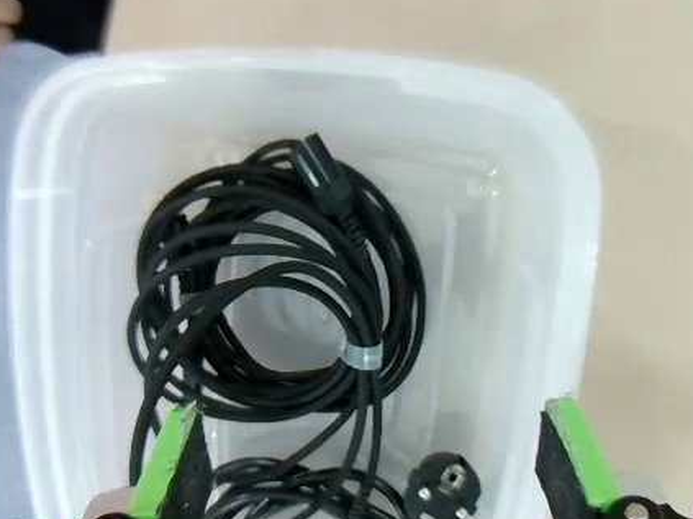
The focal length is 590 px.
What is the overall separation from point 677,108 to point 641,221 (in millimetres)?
59

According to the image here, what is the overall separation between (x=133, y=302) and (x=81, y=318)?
0.036 meters

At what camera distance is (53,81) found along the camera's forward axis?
0.632 ft

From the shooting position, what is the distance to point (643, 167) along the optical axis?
0.261 metres

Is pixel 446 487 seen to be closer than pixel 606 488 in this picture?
No

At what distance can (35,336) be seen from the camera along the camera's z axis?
8.99 inches

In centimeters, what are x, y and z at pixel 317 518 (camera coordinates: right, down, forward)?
(-1.8, 14.6, 31.5)

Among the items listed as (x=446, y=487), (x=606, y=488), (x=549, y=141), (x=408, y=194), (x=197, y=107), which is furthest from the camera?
(x=408, y=194)

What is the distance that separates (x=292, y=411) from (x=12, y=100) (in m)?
1.472

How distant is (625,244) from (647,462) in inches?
4.89

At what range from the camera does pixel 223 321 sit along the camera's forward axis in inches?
11.45

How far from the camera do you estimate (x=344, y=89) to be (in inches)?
7.43

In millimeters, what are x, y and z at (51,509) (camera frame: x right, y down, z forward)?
(-141, 118, 242)

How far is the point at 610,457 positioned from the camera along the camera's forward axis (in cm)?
29.0

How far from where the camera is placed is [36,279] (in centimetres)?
22.3

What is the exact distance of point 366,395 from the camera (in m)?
0.261

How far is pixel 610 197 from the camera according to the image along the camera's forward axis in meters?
0.268

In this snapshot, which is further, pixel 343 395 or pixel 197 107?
pixel 343 395

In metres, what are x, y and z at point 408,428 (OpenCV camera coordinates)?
(0.032, 0.089, 0.302)

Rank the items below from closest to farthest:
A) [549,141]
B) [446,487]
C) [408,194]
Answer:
[549,141], [446,487], [408,194]

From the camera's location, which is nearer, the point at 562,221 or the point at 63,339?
the point at 562,221

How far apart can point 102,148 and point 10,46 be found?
1.458 meters

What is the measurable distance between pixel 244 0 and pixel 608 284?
236 mm
